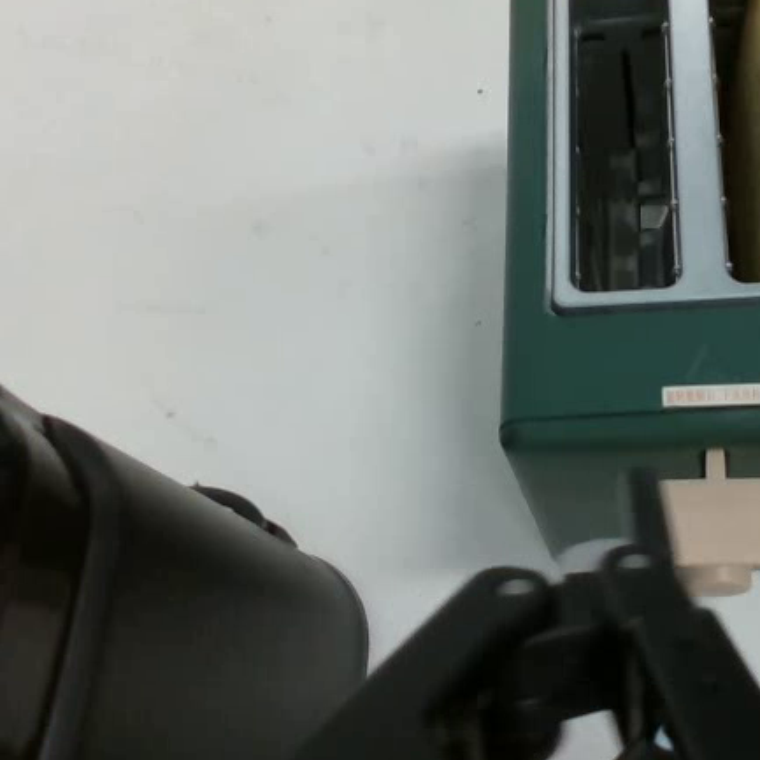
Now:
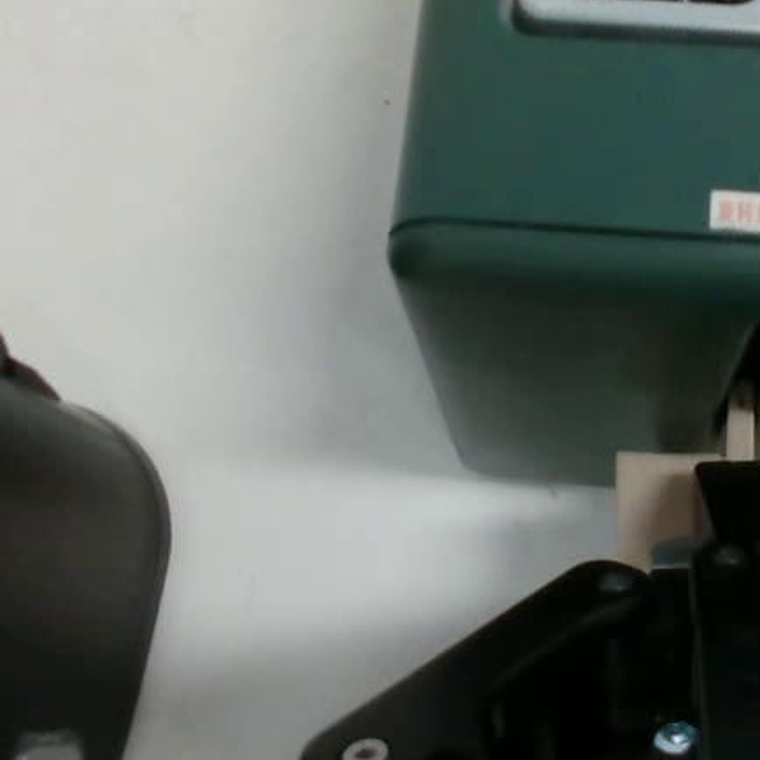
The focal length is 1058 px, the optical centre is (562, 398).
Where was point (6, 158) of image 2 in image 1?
[232, 392]
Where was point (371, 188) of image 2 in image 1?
[474, 382]
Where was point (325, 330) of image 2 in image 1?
[453, 482]
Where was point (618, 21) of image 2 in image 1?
[606, 303]
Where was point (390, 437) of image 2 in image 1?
[505, 550]
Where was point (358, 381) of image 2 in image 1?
[479, 514]
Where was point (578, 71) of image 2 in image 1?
[587, 332]
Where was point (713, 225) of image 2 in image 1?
[665, 405]
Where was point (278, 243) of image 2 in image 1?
[416, 426]
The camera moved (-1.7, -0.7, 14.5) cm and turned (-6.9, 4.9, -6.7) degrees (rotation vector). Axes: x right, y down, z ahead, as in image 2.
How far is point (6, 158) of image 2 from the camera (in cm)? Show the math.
In image 1: (232, 392)
Lens distortion: small
Without the rotation = (232, 392) rotated by (6.9, -4.9, 6.7) degrees = (137, 216)
Parallax in x = 137 - 6 = 131 px
Pixels from centre = 137 - 562 = -425 px
Depth = (focal length · move right - pixels from centre · move ahead) / parallax = (1058 · (-1.7) - (-425) · 14.5) / 131 = (-1798.6 - (-6162.5)) / 131 = 4363.9 / 131 = 33.3 cm
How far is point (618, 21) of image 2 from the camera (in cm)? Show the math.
In image 1: (606, 303)
Lens distortion: small
Without the rotation = (606, 303) rotated by (6.9, -4.9, 6.7) degrees = (534, 173)
Parallax in y = 173 - 21 = 152 px
Pixels from centre = 173 - 398 = -225 px
Depth = (focal length · move down - pixels from centre · move ahead) / parallax = (1058 · (-0.7) - (-225) · 14.5) / 152 = (-740.6 - (-3262.5)) / 152 = 2521.9 / 152 = 16.6 cm
